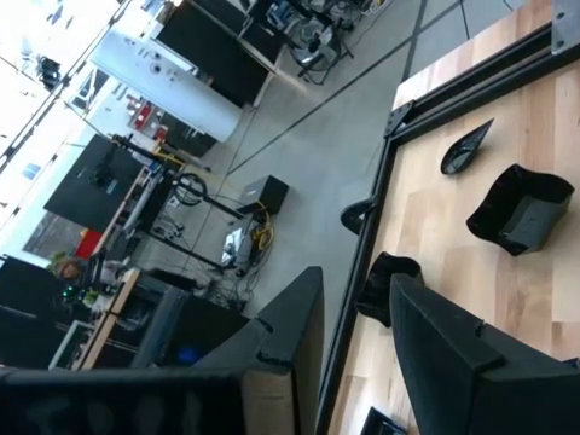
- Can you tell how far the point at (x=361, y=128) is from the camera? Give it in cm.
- 296.6 centimeters
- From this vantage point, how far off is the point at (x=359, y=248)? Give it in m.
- 0.612 meters
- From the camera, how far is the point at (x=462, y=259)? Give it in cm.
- 44.8 centimeters
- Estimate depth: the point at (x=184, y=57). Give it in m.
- 5.127 meters
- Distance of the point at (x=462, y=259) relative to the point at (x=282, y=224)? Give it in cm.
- 291.9 centimeters
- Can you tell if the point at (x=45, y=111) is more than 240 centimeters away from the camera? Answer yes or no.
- yes
